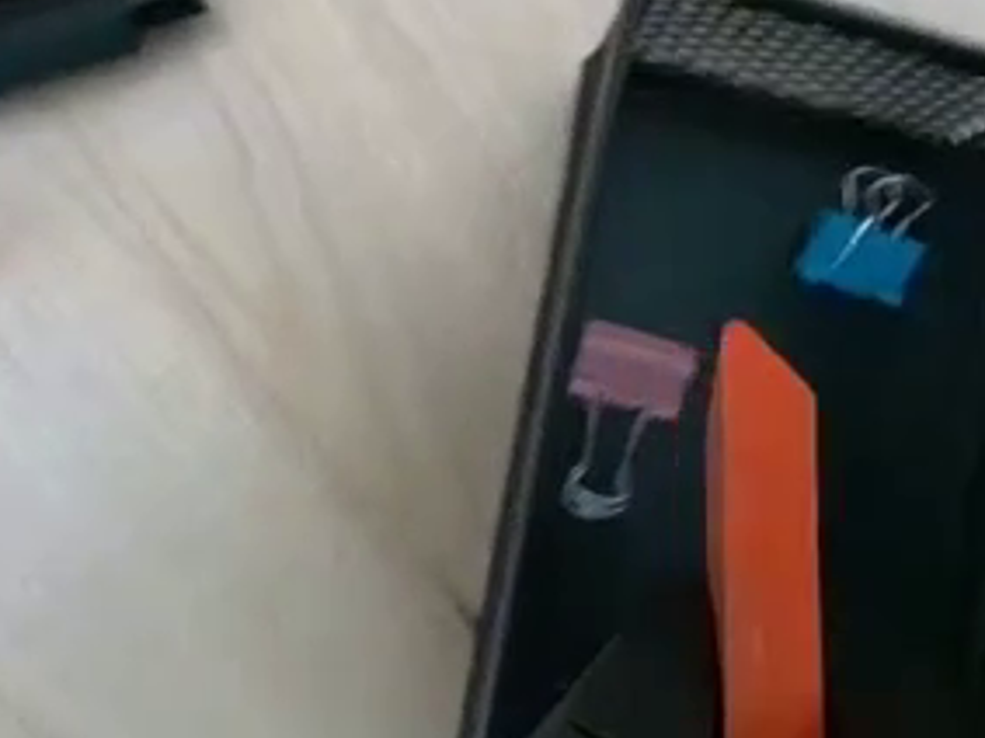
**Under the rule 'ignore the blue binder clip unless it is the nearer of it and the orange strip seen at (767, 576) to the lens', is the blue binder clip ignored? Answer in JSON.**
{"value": "yes"}

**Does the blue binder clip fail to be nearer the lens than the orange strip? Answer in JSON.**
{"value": "yes"}

